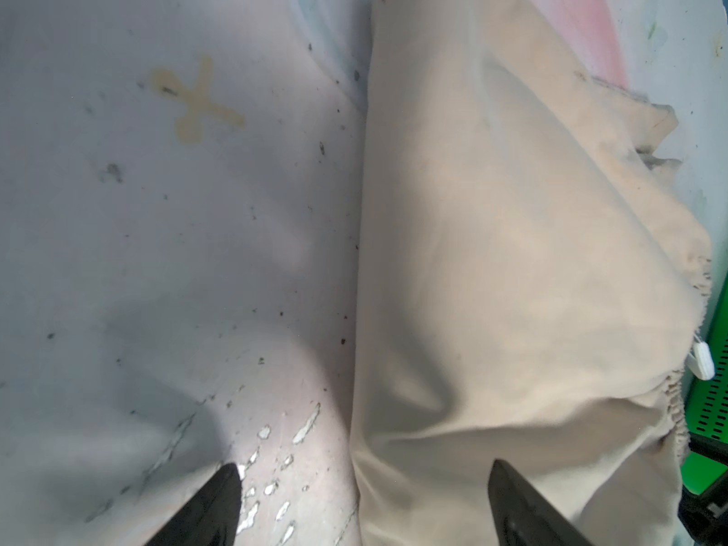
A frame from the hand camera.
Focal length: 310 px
I want to know how far the spot at column 649, row 364 is from the spot at column 53, row 97. Answer in inches. Answer: 9.5 in.
Compute the depth of the spot at column 649, row 364 in camera coordinates. Answer in inches. Answer: 5.8 in.
From the camera, how far is the spot at column 168, row 344, in inches? Answer: 3.6 in.
